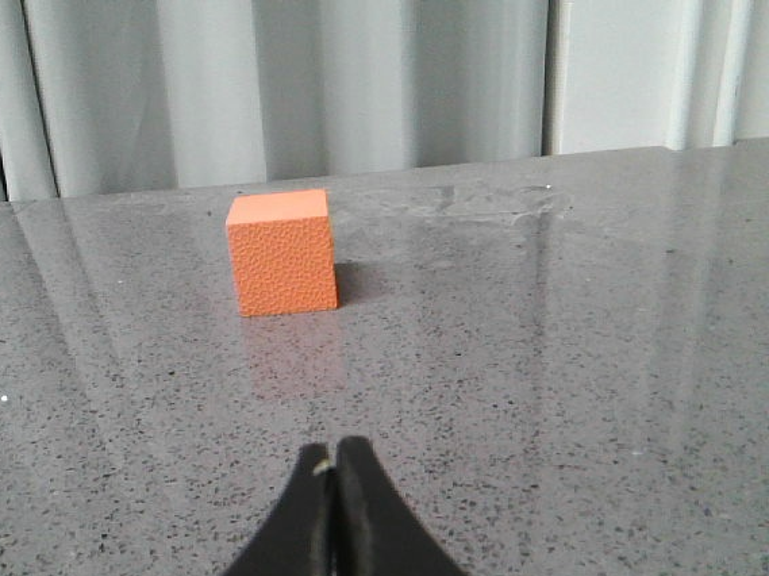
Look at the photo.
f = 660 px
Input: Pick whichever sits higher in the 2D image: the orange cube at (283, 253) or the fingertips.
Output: the orange cube at (283, 253)
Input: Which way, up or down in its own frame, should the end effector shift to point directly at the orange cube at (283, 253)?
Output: down
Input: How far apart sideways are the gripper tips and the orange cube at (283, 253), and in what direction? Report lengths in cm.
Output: 3.4 left
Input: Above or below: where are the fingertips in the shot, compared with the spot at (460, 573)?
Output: above
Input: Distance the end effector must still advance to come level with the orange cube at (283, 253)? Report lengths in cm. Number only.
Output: 27.5
